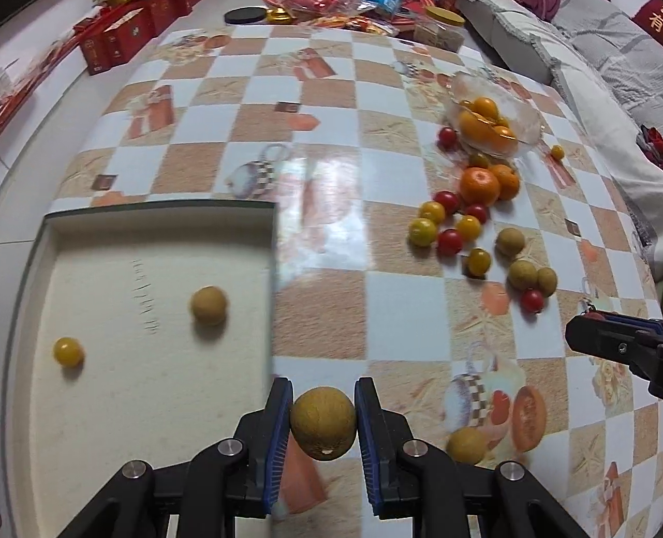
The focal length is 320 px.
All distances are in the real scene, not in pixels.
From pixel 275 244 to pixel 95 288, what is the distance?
0.149 meters

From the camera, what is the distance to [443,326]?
22.4cm

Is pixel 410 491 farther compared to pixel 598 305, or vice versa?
pixel 598 305

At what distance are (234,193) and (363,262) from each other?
122mm

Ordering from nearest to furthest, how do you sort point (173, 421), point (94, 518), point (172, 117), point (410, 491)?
point (94, 518), point (410, 491), point (173, 421), point (172, 117)

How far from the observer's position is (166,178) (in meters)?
0.258

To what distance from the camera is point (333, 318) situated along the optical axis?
218mm

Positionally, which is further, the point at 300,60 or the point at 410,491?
the point at 300,60

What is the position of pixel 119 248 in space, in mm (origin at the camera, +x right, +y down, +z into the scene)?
(-170, -21, 216)

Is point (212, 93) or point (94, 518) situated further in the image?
point (212, 93)

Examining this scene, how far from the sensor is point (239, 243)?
0.758ft

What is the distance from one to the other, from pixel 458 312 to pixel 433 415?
81 millimetres

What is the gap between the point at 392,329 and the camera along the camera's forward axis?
0.718 ft

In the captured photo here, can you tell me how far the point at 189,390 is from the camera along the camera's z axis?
0.590 ft

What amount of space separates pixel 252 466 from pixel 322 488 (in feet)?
0.447

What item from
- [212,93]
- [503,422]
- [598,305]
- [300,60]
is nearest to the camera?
[503,422]

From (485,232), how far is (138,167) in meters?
0.334

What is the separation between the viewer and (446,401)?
20.0 centimetres

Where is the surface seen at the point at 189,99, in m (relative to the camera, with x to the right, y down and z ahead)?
(-0.163, -0.205, 0.311)

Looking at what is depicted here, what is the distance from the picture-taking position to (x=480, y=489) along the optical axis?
5.7 cm

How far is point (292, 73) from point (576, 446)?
1.663 ft

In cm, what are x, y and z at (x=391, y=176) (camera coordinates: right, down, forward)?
(5.5, -8.6, 28.2)

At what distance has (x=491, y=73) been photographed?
435 mm
